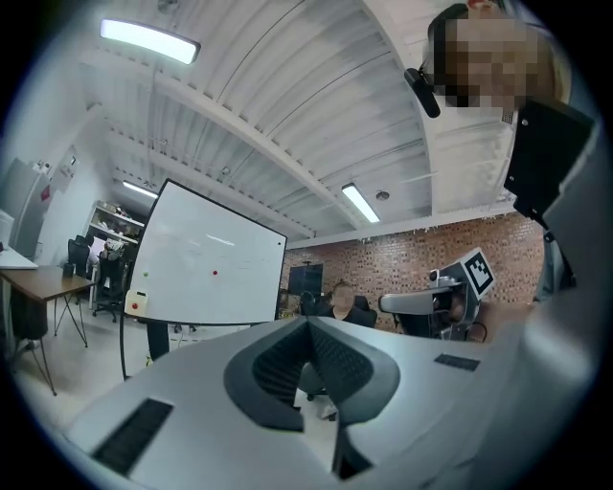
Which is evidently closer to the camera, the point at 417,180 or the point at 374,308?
the point at 417,180

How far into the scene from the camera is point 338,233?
501.4 centimetres

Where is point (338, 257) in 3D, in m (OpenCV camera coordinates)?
(0.971, 0.543, 4.644)

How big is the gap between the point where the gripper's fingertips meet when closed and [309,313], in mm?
2565

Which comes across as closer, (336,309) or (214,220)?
(214,220)

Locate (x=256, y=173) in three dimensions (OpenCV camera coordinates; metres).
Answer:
(-1.179, -1.520, 2.964)

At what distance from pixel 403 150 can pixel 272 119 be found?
2221 mm

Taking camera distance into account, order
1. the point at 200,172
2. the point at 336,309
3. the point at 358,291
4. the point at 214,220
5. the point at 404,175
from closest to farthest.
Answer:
the point at 214,220 < the point at 336,309 < the point at 404,175 < the point at 200,172 < the point at 358,291

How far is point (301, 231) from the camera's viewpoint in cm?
534.0

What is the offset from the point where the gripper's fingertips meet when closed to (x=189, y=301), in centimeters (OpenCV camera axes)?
(-97.4, 43.8, 81.1)

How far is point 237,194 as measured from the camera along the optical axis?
363.4 centimetres

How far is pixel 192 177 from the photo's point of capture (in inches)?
109.41

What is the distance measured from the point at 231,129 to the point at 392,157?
2.695 meters

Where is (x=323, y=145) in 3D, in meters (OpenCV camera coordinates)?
(0.244, -1.626, 2.192)

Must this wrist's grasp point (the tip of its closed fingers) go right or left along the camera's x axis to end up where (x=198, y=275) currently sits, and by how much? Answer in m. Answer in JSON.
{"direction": "left", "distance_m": 0.934}

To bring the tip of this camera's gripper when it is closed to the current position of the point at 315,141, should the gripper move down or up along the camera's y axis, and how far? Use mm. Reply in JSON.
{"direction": "up", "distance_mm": 1722}

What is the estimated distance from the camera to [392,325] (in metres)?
3.014

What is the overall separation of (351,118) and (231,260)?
2.423 m

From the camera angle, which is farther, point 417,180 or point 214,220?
point 417,180

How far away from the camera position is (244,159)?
256.5cm

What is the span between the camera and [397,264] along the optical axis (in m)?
3.454

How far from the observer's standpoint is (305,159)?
8.243ft

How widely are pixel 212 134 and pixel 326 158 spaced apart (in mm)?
2143

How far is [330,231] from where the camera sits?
5.253 metres

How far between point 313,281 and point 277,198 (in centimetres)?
250.4

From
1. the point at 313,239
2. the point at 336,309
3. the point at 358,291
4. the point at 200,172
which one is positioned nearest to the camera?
the point at 336,309

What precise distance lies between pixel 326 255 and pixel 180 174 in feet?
15.888
